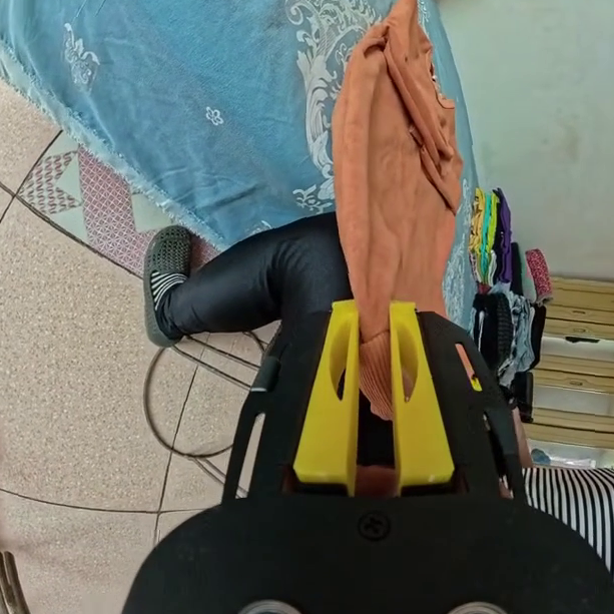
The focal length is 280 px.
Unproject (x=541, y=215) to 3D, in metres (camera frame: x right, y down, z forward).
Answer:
(1.559, -0.658, 1.425)

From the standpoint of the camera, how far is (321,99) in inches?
12.55

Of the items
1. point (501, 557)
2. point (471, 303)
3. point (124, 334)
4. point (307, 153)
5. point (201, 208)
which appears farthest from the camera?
point (471, 303)

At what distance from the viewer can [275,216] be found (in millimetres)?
453

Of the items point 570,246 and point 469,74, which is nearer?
point 469,74

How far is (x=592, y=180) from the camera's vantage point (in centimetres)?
96.7

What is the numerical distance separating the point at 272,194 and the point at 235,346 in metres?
0.732

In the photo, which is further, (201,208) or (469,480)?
(201,208)

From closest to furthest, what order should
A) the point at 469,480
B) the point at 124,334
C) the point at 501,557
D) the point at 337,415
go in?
the point at 501,557 → the point at 469,480 → the point at 337,415 → the point at 124,334

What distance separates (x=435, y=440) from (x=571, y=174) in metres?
1.915

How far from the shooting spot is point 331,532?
1.79 inches

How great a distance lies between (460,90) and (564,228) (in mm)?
1299

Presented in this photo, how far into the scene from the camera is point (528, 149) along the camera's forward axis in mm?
1074

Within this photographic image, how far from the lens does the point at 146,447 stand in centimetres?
82.8

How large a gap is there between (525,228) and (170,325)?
221.7 centimetres

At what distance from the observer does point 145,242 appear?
0.793 metres

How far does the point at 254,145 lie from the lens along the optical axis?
0.325m

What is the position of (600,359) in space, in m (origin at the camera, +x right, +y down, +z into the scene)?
(2.299, 0.416, 1.405)

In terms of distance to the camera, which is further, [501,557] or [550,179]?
[550,179]

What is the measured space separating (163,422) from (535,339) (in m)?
1.793

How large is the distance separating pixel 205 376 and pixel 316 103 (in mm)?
902

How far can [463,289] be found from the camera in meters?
1.246

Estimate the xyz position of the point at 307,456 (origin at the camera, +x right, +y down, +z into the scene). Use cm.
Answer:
(-0.1, 3.8, 6.7)
